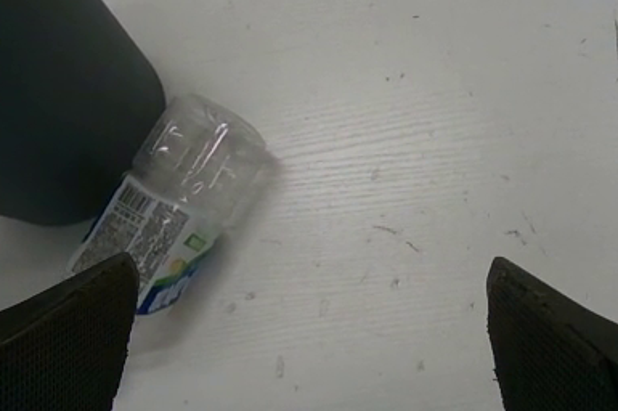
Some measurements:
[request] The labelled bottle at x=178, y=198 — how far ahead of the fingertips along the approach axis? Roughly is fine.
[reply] Around 170 millimetres
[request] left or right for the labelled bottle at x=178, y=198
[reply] Left
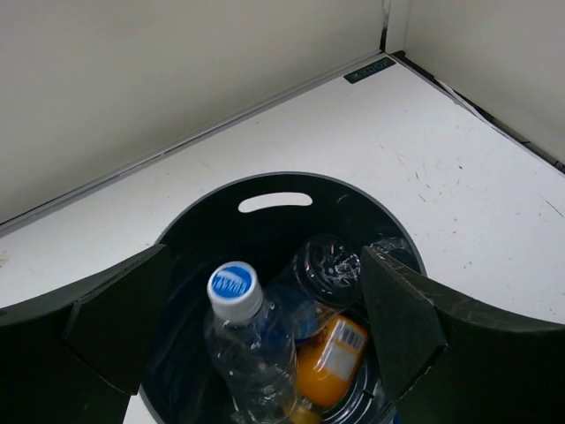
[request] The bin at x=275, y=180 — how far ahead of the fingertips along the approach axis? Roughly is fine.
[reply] Around 117 millimetres
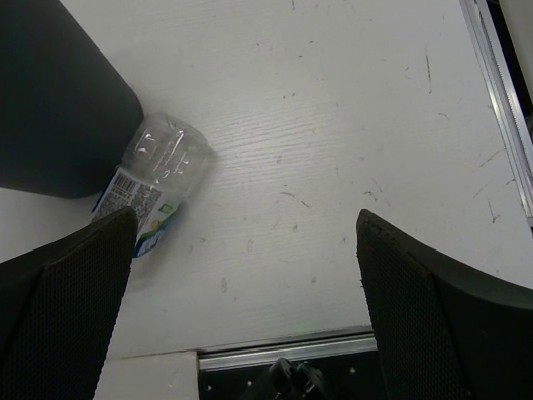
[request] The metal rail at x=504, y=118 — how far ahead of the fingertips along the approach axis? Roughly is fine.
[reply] Around 232 millimetres
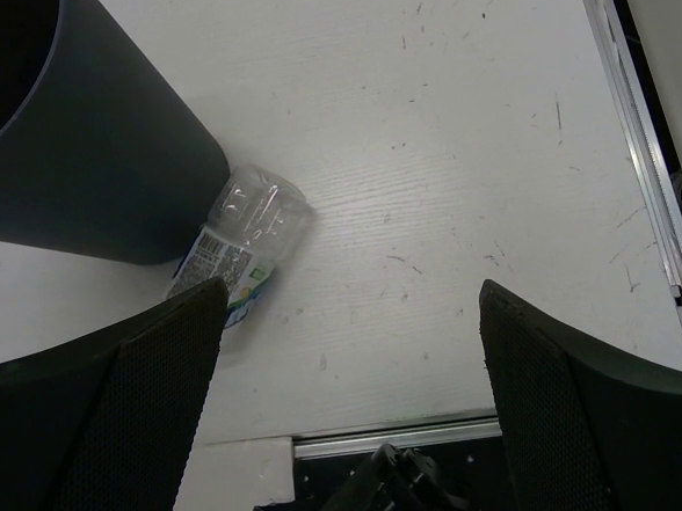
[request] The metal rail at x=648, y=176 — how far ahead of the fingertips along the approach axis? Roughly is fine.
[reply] Around 232 millimetres
